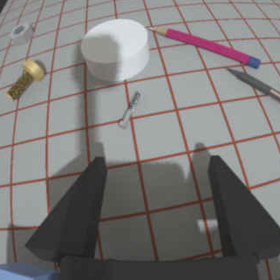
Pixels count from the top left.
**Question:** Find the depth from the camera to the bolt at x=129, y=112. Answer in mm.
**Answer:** Approximately 158 mm.

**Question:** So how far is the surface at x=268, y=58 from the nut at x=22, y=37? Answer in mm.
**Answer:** Estimated: 257 mm.

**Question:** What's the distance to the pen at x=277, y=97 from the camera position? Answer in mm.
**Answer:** It's about 149 mm away.

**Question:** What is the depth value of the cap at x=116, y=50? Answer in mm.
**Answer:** Somewhere near 162 mm.

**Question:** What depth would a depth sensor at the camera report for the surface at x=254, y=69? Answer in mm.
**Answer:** Maybe 169 mm.

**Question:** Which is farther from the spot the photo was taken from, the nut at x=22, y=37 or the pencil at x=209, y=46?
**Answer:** I'd go with the nut.

